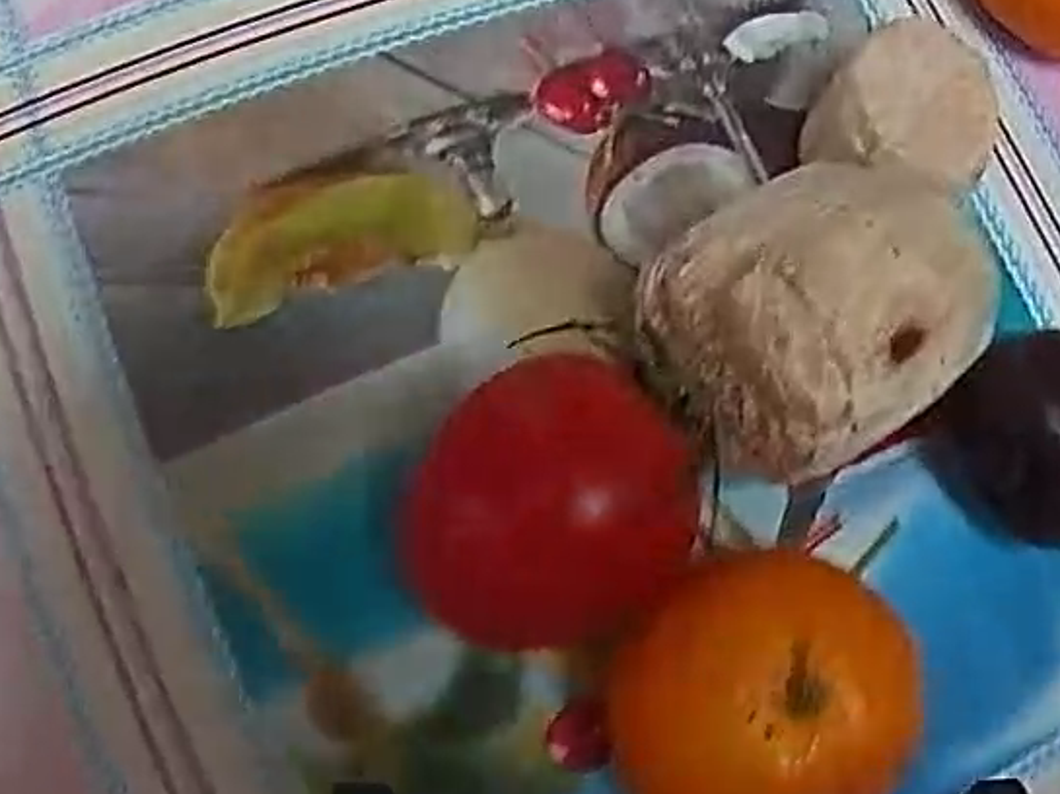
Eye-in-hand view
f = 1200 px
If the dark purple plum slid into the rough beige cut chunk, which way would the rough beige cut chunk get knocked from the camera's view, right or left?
Left.

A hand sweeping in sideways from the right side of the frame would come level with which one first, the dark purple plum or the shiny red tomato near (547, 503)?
The dark purple plum.

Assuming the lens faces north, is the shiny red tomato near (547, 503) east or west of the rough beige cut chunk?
West.

